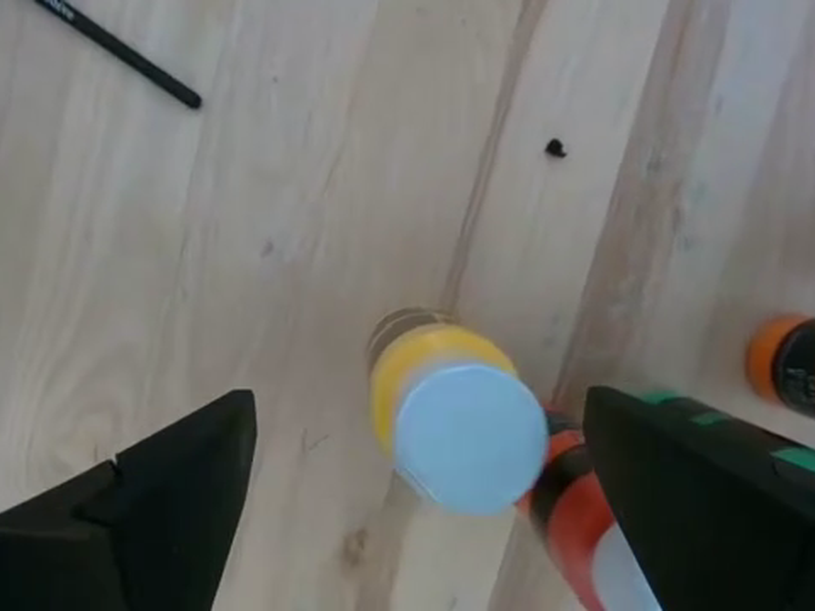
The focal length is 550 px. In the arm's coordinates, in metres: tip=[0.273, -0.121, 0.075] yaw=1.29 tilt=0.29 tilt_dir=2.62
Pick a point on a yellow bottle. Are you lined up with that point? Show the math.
Yellow bottle: pixel (455, 416)
Where the gripper would land: (417, 407)
Offset right in the image ≈ 0.005 m
Offset up in the image ≈ 0.002 m
Image right, in the arm's axes = (cos(yaw), sin(yaw)) = (cos(1.29), sin(1.29)) = (0.277, 0.961)
Image up, in the arm's axes = (-sin(yaw), cos(yaw)) = (-0.961, 0.277)
Move = offset right · image right + offset up · image up = 0.005 · (0.277, 0.961) + 0.002 · (-0.961, 0.277) = (-0.001, 0.005) m
New position = tip + move = (0.273, -0.121) + (-0.001, 0.005) = (0.272, -0.116) m
Distance to move = √((-0.001)² + 0.005²) = 0.005 m
Lined up (within 0.02 m)? 0.005 < 0.02, so yes
